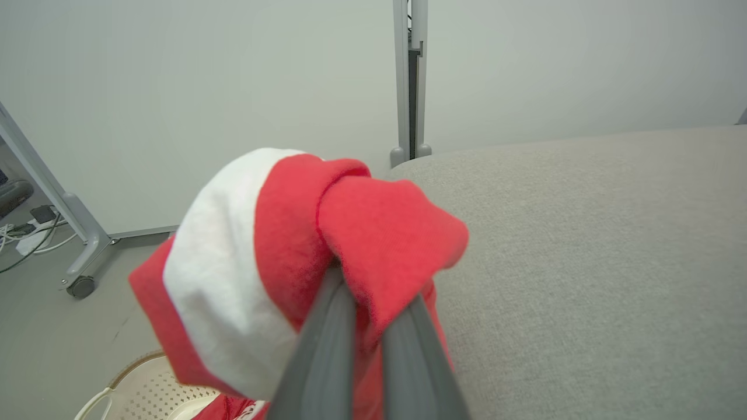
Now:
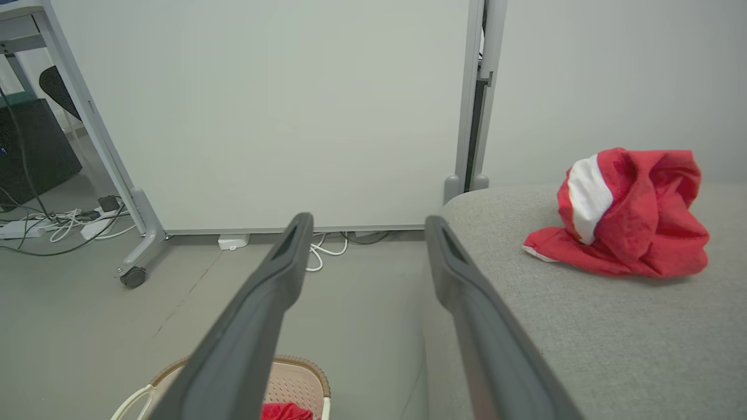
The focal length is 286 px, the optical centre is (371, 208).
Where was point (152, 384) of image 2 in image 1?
[110, 386]
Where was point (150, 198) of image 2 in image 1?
[86, 202]
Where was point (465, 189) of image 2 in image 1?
[411, 159]
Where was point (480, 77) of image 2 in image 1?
[411, 47]
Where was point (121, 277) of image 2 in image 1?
[68, 289]
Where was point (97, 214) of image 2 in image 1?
[31, 227]
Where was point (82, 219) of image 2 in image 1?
[16, 234]
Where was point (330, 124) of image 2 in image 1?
[266, 106]
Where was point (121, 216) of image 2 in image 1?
[58, 226]
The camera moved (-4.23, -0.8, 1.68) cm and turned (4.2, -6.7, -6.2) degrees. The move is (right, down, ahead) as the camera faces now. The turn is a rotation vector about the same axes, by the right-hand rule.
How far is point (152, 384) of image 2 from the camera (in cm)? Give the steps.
In image 1: (110, 386)
Lens distortion: too large to triangulate
Depth ~ 42.1 cm
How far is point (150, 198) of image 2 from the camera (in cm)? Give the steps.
In image 1: (86, 202)
Lens distortion: too large to triangulate
Depth ~ 88.0 cm
